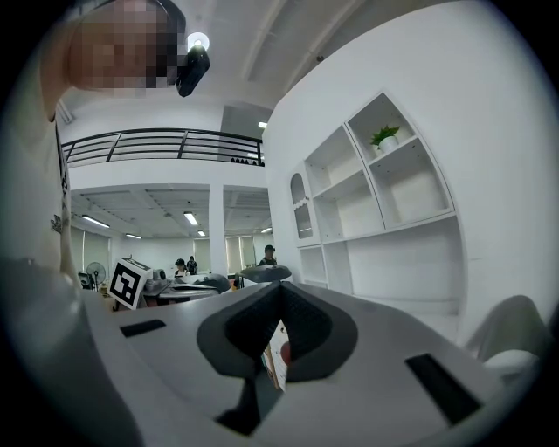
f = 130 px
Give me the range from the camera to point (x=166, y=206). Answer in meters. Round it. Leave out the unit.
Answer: 2.8
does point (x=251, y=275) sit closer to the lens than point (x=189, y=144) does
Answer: Yes.
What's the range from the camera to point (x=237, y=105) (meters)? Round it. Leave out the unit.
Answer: 2.9
